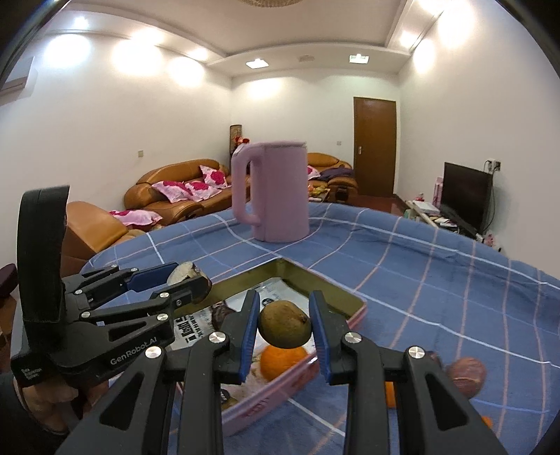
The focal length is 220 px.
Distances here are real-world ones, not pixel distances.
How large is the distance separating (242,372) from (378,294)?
0.278 m

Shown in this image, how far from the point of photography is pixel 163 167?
2441 mm

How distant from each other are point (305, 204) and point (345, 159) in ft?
13.230

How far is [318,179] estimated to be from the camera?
11.178ft

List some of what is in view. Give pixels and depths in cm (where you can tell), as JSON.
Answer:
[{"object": "brown-green kiwi-like fruit", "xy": [284, 328], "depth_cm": 9.9}, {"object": "purple-brown fruit", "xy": [467, 375]}]

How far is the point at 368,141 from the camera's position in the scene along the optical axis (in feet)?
12.248

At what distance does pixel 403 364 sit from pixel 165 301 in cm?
14.2

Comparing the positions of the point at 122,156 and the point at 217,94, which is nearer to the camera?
the point at 122,156

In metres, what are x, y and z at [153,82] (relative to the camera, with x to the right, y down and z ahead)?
(-1.861, -2.283, 2.019)

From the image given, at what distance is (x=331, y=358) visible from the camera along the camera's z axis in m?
0.069

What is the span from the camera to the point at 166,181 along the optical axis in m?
2.232

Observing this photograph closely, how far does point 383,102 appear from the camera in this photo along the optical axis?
329.8 centimetres

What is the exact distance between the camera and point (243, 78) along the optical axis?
373.3 centimetres

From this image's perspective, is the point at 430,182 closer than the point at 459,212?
No

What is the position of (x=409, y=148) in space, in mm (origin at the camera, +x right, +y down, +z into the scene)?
(2224, -1627, 3042)

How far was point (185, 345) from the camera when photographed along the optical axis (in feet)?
0.690

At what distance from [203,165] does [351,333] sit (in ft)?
11.711

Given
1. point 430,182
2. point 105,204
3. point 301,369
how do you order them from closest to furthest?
point 301,369 < point 105,204 < point 430,182
